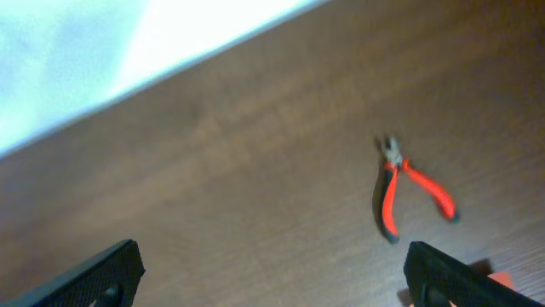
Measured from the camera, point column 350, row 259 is 0.297 m away.
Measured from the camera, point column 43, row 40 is 0.249 m away.
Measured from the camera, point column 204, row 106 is 0.346 m away.
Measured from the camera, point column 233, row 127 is 0.337 m away.
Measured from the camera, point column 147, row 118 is 0.353 m away.
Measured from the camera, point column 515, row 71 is 0.305 m away.
